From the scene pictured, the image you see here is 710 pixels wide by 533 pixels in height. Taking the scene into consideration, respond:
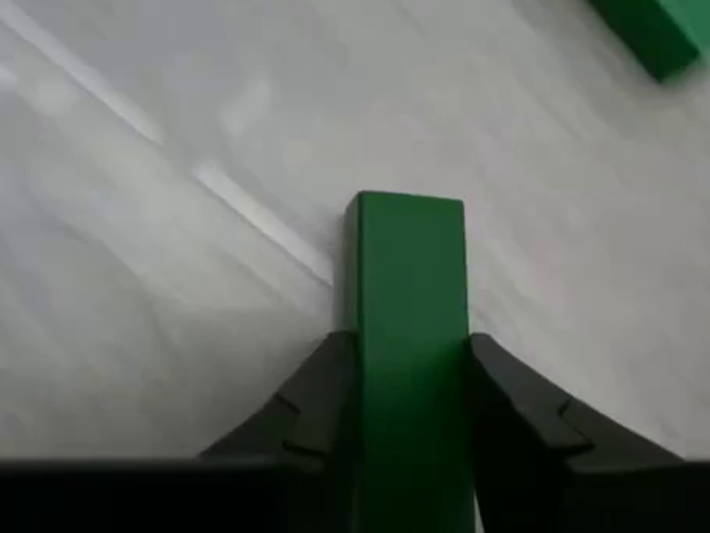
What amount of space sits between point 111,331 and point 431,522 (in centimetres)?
7.4

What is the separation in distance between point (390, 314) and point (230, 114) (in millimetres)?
61

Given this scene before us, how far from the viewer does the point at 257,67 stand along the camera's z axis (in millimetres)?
123

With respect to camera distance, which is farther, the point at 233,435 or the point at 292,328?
the point at 292,328

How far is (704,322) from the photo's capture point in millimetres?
133

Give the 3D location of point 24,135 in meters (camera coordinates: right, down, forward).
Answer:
(-0.071, -0.028, 0.109)

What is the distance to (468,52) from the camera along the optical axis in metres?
0.136

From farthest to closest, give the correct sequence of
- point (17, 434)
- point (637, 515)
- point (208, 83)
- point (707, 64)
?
point (707, 64)
point (208, 83)
point (17, 434)
point (637, 515)

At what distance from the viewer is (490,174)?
0.425 feet

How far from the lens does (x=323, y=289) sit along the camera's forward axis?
11.5 centimetres

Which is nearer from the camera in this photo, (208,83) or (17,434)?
(17,434)

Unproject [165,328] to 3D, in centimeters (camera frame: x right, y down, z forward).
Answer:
(-4.0, 1.3, 10.7)

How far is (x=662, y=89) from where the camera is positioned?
14.6 cm

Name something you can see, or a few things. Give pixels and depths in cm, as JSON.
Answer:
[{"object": "green bar", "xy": [409, 271], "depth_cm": 10.4}]

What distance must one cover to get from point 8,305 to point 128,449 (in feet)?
0.124

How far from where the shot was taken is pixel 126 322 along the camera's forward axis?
105 millimetres

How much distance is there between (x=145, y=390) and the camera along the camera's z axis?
10.4 cm

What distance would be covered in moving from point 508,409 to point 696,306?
8.9cm
